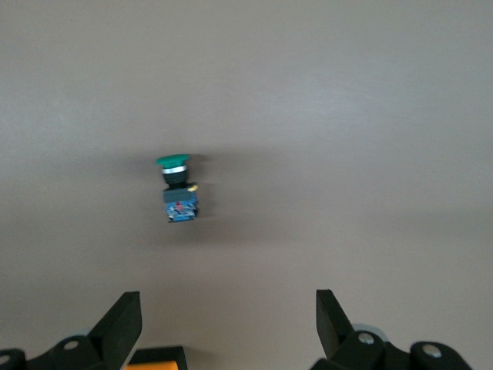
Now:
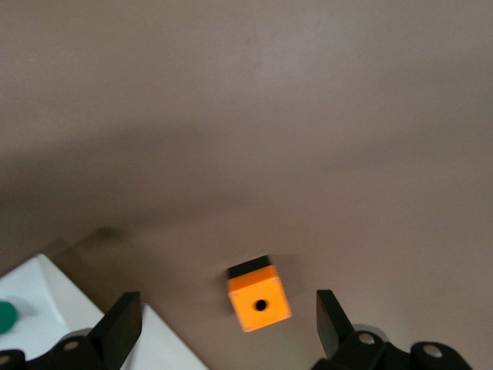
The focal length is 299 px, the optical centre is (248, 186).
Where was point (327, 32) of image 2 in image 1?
[272, 118]
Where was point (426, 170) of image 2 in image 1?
[386, 293]
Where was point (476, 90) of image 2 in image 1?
[459, 209]
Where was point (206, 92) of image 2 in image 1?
[133, 161]
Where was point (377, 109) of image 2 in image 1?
[326, 210]
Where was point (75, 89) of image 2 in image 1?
[10, 137]
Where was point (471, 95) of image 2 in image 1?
[453, 214]
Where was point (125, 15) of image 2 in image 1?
[66, 76]
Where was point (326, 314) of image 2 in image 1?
on the gripper
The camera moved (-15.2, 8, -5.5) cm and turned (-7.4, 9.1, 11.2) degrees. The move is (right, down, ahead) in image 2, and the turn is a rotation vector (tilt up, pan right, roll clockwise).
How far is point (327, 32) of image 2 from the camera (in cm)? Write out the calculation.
In image 1: (272, 118)
Lens distortion: small
Corrected for the turn = (272, 118) rotated by (7.4, -9.1, -11.2) degrees = (206, 77)
Shift in x = 206 − 327 = -121 px
Pixels from centre = 206 − 248 = -42 px
Depth = (focal length × move right − pixels from centre × move ahead) ÷ shift = (299 × (-15.2) − (-42) × (-5.5)) ÷ (-121) = (-4544.8 − 231) ÷ (-121) = -4775.8 ÷ (-121) = 39.5 cm
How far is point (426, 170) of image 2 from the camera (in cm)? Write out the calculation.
In image 1: (386, 293)
Lens distortion: small
Corrected for the turn = (386, 293) rotated by (7.4, -9.1, -11.2) degrees = (342, 225)
Shift in x = 342 − 426 = -84 px
Pixels from centre = 342 − 248 = 94 px
Depth = (focal length × move right − pixels from centre × move ahead) ÷ shift = (299 × (-15.2) − 94 × (-5.5)) ÷ (-84) = (-4544.8 − (-517)) ÷ (-84) = -4027.8 ÷ (-84) = 48.0 cm
